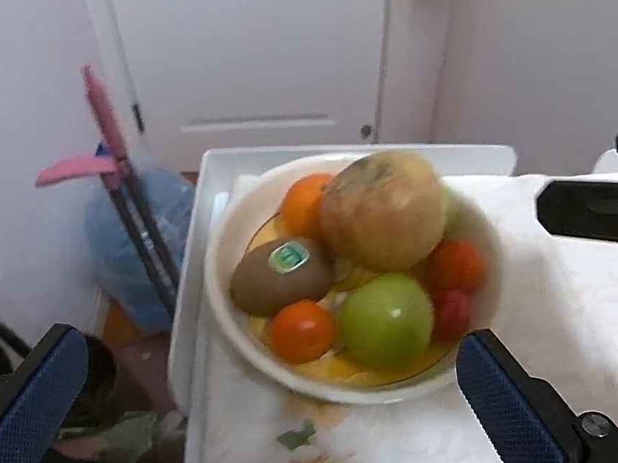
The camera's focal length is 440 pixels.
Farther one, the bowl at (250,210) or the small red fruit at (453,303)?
Between the bowl at (250,210) and the small red fruit at (453,303), the more distant from the lens is the bowl.

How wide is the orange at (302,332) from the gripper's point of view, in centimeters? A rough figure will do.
The physical width of the orange at (302,332) comes out to 4 cm.

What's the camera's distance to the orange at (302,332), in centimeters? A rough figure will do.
The orange at (302,332) is at a depth of 23 cm.

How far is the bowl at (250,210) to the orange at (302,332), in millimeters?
The direct distance between the bowl at (250,210) and the orange at (302,332) works out to 109 mm.

